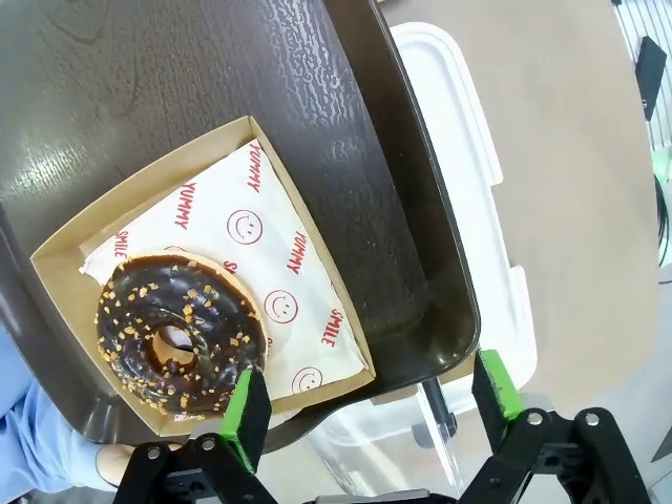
Which one is farther, camera-wise: the spot at column 63, row 383 or the spot at column 33, row 391?
spot at column 33, row 391
How far are the spot at column 277, row 202 and the spot at column 140, row 195 from each other? Report lengths in mm.
66
i need the depth for the spot at column 202, row 386
Report lengths in mm.
164
